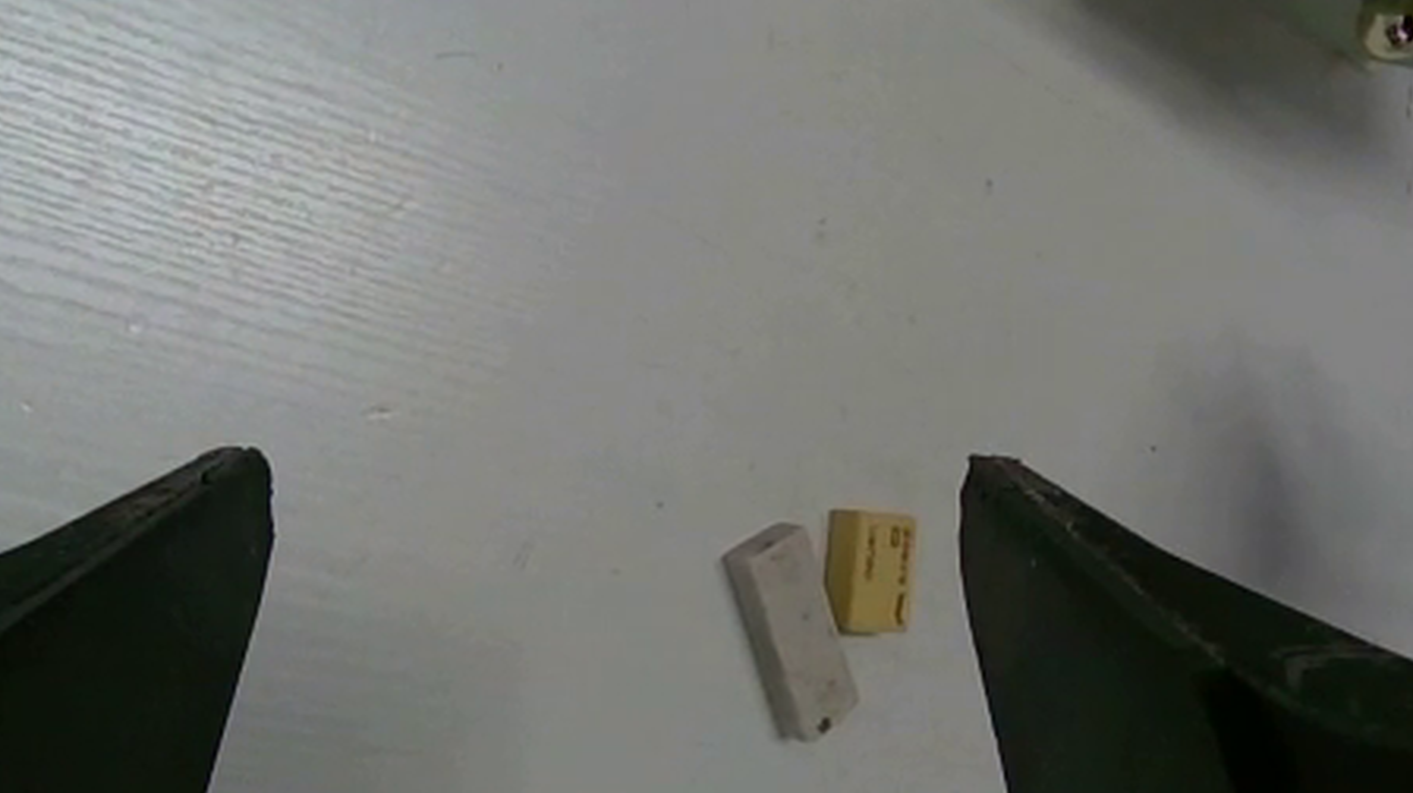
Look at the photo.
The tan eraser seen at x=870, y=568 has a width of 24 millimeters.
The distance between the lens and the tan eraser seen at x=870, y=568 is 334 millimeters.
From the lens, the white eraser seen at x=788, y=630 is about 319 millimeters away.
